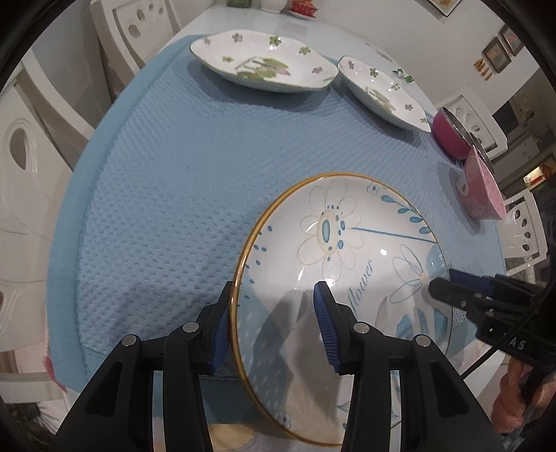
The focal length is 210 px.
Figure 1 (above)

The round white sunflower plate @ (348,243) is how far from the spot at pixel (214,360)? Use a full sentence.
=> Between the spot at pixel (214,360) and the round white sunflower plate @ (348,243), the distance is 0.120 meters.
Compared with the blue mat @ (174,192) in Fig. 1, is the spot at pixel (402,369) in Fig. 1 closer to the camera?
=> yes
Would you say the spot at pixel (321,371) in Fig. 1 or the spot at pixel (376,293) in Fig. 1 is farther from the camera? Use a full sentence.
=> Of the two, the spot at pixel (321,371) in Fig. 1 and the spot at pixel (376,293) in Fig. 1, the farther is the spot at pixel (376,293) in Fig. 1.
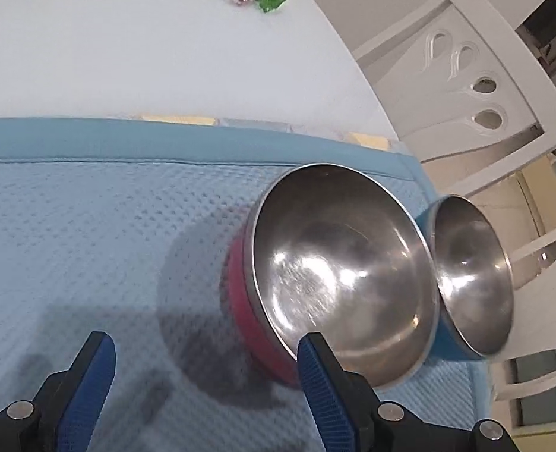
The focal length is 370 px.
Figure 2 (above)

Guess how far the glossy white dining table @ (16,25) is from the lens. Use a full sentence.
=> The camera sees the glossy white dining table @ (16,25) at a depth of 0.222 meters.
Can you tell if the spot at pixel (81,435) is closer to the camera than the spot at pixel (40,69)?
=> yes
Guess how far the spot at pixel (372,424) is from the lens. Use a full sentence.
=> Measured from the camera, the spot at pixel (372,424) is 0.075 meters away.
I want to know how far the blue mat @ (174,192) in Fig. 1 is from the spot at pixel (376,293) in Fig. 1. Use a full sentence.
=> The actual distance between the blue mat @ (174,192) in Fig. 1 and the spot at pixel (376,293) in Fig. 1 is close to 0.168 meters.
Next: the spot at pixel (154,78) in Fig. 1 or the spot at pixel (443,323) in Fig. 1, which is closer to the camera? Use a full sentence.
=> In the depth comparison of the spot at pixel (154,78) in Fig. 1 and the spot at pixel (443,323) in Fig. 1, the closer one is the spot at pixel (443,323) in Fig. 1.
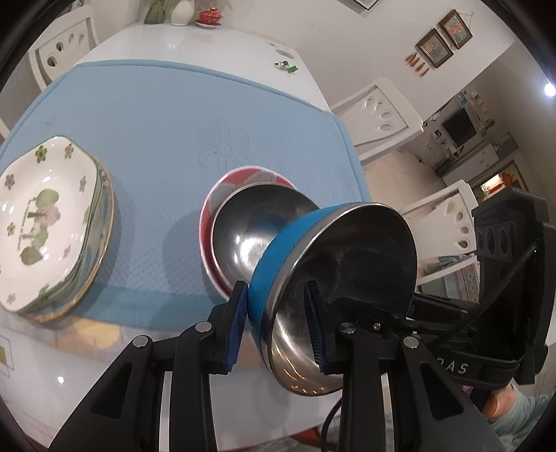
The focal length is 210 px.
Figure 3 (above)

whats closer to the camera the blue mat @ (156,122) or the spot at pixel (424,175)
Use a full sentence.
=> Of the two, the blue mat @ (156,122) and the spot at pixel (424,175), the one nearest the camera is the blue mat @ (156,122).
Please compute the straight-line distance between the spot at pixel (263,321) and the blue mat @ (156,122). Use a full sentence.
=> The straight-line distance between the spot at pixel (263,321) and the blue mat @ (156,122) is 0.319 meters.
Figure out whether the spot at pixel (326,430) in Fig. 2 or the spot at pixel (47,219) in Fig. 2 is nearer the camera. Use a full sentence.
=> Of the spot at pixel (47,219) in Fig. 2 and the spot at pixel (326,430) in Fig. 2, the camera is closer to the spot at pixel (326,430) in Fig. 2.
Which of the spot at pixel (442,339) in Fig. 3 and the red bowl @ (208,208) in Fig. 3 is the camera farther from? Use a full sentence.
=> Between the spot at pixel (442,339) in Fig. 3 and the red bowl @ (208,208) in Fig. 3, the object deeper in the scene is the red bowl @ (208,208) in Fig. 3.
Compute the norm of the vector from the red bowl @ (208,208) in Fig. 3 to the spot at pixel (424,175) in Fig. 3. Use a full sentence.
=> The red bowl @ (208,208) in Fig. 3 and the spot at pixel (424,175) in Fig. 3 are 4.337 meters apart.
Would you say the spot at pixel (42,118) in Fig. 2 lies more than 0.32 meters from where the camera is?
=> no
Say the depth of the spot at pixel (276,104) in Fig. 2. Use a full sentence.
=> The camera is separated from the spot at pixel (276,104) in Fig. 2 by 0.308 meters.
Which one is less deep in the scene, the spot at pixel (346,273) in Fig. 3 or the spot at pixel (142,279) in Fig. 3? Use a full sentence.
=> Of the two, the spot at pixel (346,273) in Fig. 3 and the spot at pixel (142,279) in Fig. 3, the one nearest the camera is the spot at pixel (346,273) in Fig. 3.
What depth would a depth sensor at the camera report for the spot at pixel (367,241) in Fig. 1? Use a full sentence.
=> As far as I can tell, the spot at pixel (367,241) in Fig. 1 is 0.156 meters from the camera.
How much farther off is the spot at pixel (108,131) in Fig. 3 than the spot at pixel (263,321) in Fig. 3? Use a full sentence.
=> Measured from the camera, the spot at pixel (108,131) in Fig. 3 sits behind the spot at pixel (263,321) in Fig. 3 by 0.125 meters.
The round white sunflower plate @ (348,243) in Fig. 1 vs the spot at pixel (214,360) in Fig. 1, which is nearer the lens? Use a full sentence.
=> Looking at the round white sunflower plate @ (348,243) in Fig. 1 and the spot at pixel (214,360) in Fig. 1, what sits nearer the lens is the spot at pixel (214,360) in Fig. 1.
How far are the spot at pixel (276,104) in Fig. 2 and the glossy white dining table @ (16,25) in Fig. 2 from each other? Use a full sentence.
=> The distance from the spot at pixel (276,104) in Fig. 2 to the glossy white dining table @ (16,25) in Fig. 2 is 0.245 meters.
